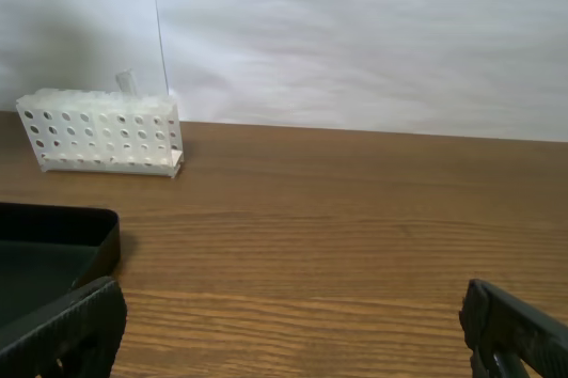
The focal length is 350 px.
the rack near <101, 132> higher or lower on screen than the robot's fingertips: higher
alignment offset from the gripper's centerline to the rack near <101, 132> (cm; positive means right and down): -24.5, 6.6
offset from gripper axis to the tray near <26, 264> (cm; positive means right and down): -25.0, 13.6
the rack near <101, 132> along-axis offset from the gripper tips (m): 0.342
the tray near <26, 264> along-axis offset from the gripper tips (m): 0.174
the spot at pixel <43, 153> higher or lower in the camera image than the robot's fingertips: higher
